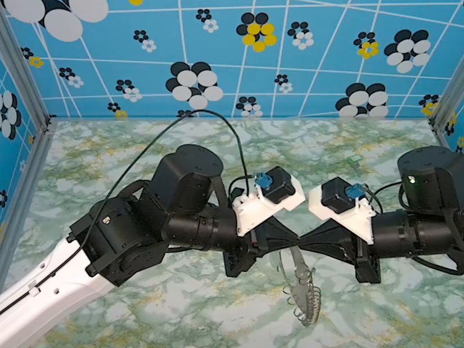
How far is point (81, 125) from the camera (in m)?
1.222
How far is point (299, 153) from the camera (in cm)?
114.8
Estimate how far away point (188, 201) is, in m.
0.454
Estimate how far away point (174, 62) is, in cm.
111.6
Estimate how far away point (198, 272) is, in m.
0.928
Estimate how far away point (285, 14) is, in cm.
101.6
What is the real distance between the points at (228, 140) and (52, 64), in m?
0.521
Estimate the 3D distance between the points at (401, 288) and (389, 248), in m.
0.485
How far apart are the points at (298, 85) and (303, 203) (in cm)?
74.6
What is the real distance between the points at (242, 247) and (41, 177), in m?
0.783
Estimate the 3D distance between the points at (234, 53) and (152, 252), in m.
0.766
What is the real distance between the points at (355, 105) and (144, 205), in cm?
92.8
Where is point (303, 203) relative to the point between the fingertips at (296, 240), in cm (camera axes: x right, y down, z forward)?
-0.7, -6.0, -8.5
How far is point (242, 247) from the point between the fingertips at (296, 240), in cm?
10.8
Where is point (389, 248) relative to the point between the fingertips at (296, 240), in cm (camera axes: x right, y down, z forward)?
9.8, -0.4, -7.2
